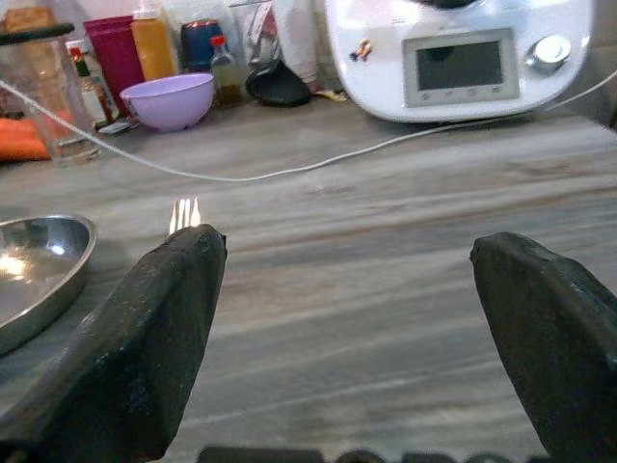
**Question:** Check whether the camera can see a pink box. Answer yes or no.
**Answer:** No.

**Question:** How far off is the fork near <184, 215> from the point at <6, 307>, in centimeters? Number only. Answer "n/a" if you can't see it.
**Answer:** 14.1

